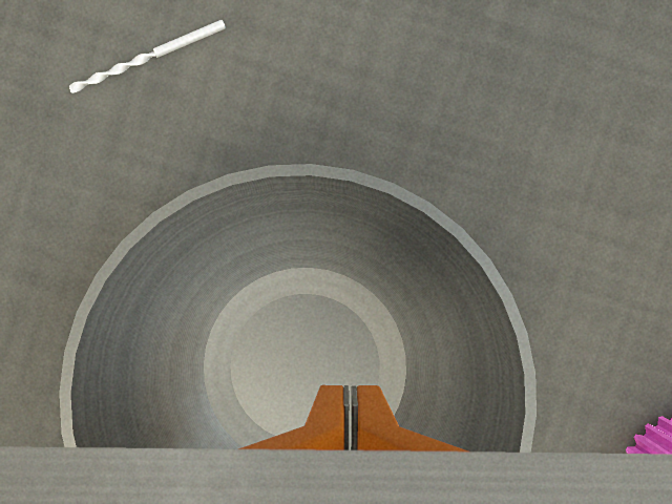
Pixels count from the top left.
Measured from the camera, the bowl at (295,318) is 8 inches away.
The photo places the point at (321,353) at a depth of 8 inches.
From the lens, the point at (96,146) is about 8 inches away.
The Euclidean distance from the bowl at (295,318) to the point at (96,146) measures 3 inches.
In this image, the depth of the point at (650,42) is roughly 8 inches.
